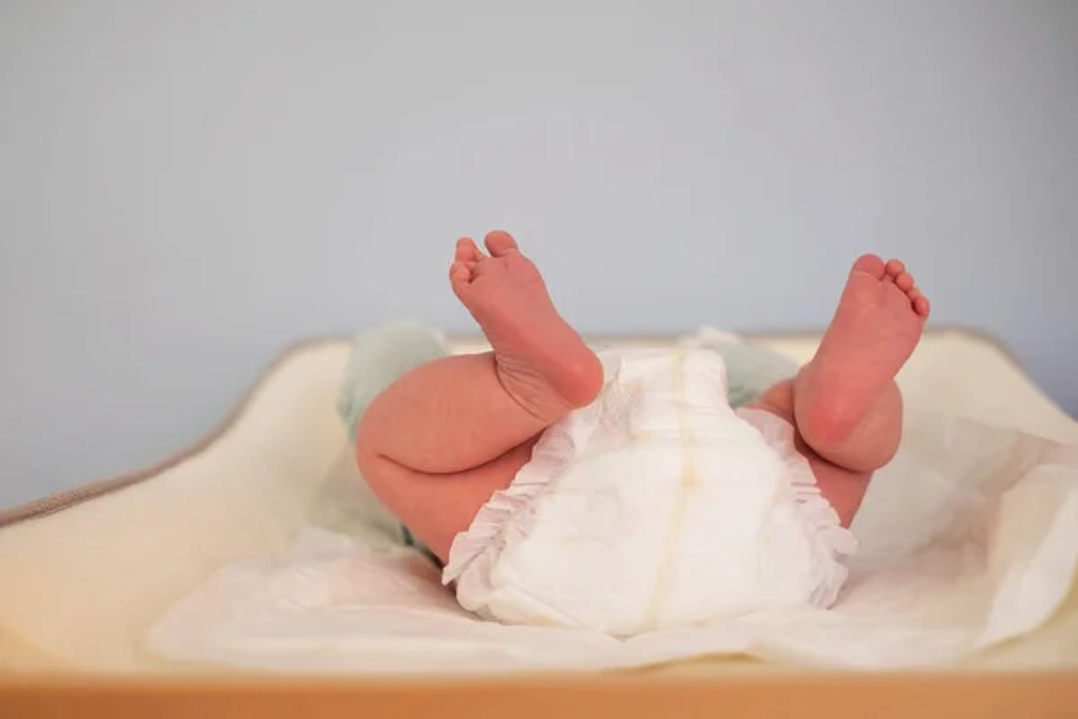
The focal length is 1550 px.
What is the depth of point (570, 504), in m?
0.628
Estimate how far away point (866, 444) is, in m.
0.664
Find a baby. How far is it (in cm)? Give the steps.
Location: (674, 410)
Opposite edges: (362, 470), (895, 443)
Span in pixels = √((895 - 362)² + (470 - 443)²) = 534 px
Physical span ≈ 22.0 cm
Distance from the camera = focal length · physical span / span in pixels = 1550 · 22.0 / 534 = 63.9 cm
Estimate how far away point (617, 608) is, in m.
0.605
